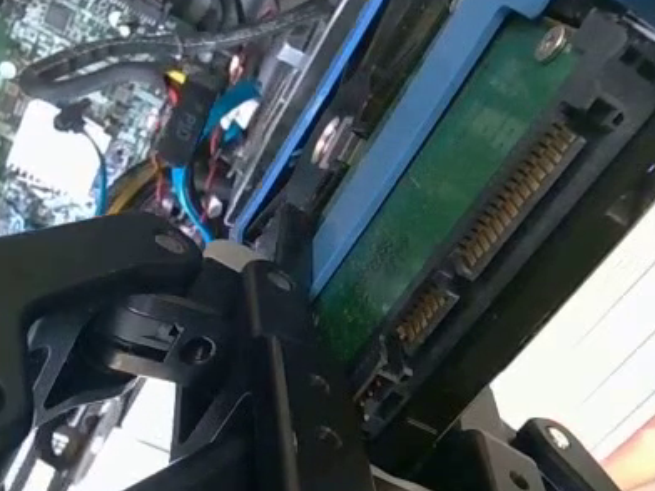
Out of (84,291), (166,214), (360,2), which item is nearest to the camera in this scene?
(84,291)

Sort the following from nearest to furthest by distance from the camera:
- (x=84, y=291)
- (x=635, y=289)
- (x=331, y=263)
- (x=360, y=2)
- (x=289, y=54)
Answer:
(x=84, y=291), (x=331, y=263), (x=360, y=2), (x=289, y=54), (x=635, y=289)

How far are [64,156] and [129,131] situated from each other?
0.039 m

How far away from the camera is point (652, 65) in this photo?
8.5 centimetres

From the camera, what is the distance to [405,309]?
106 millimetres

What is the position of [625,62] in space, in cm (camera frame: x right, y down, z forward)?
(3.8, -2.3, 8.6)

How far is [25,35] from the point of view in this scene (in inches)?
13.27

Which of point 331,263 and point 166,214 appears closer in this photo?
point 331,263

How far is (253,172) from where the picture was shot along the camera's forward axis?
0.794 ft

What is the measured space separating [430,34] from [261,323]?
0.076m

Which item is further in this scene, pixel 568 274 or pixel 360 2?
pixel 360 2

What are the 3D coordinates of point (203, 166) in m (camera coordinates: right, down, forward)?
(-0.056, -0.036, 0.301)

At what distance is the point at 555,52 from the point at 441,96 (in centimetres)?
2.6

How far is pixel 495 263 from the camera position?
0.323 feet

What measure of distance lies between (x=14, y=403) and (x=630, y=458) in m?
0.619

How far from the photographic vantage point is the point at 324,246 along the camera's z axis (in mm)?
138

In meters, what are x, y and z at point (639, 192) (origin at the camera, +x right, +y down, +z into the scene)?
(0.042, -0.007, 0.090)

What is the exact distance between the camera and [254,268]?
117 millimetres

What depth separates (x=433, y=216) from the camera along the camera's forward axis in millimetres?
109

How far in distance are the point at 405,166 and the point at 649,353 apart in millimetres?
401

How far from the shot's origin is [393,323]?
107mm

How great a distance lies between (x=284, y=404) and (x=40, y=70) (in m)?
0.151
